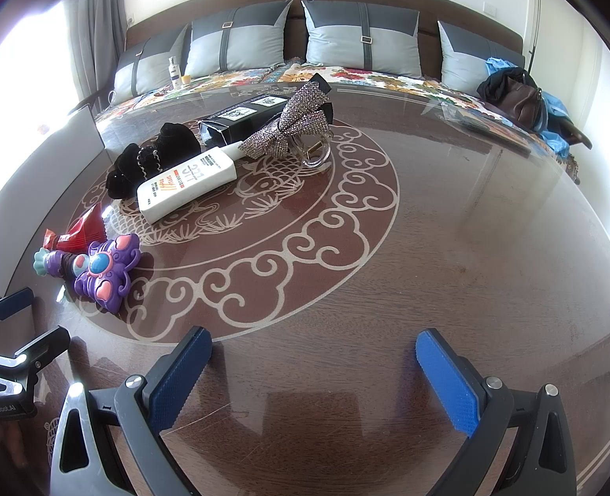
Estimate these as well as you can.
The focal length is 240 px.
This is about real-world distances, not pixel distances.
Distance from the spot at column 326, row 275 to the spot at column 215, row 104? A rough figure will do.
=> ~39 cm
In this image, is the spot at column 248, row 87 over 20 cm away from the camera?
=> Yes
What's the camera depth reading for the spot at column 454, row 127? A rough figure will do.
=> ~29 cm
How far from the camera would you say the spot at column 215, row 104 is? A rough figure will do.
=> ~35 cm
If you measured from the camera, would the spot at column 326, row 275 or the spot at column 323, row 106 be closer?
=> The spot at column 326, row 275
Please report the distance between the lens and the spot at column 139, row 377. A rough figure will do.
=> ~6 cm
